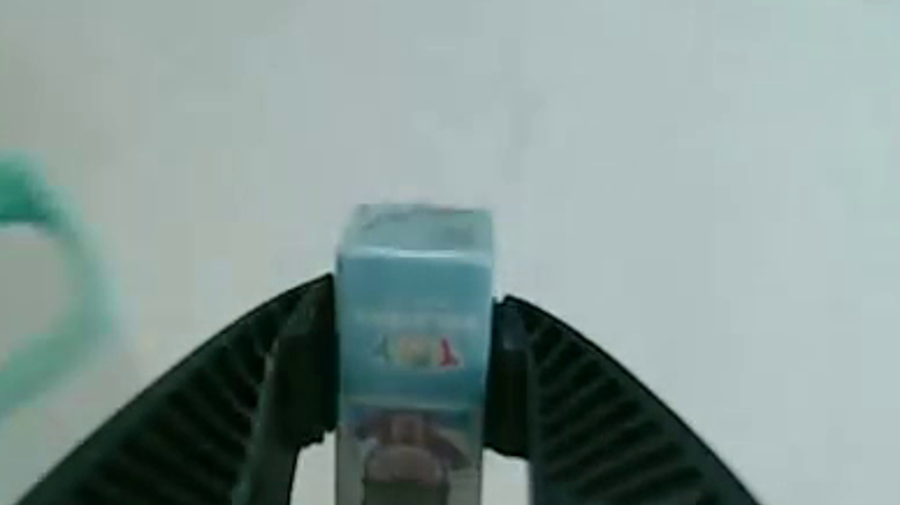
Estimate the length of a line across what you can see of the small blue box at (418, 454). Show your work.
Actual size ≈ 1.9 cm
Opposite edges: (335, 454), (481, 454)
Size in the image = 481 − 335 = 146 px
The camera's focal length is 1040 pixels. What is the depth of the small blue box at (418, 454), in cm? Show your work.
Depth = focal length × actual size ÷ size in the image = 1040 × 1.9 ÷ 146 = 13.5 cm
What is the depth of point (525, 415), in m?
0.126
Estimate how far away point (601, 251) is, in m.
0.373
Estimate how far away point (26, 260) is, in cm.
33.5
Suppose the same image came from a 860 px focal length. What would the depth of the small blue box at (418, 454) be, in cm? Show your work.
Depth = focal length × actual size ÷ size in the image = 860 × 1.9 ÷ 146 = 11.2 cm
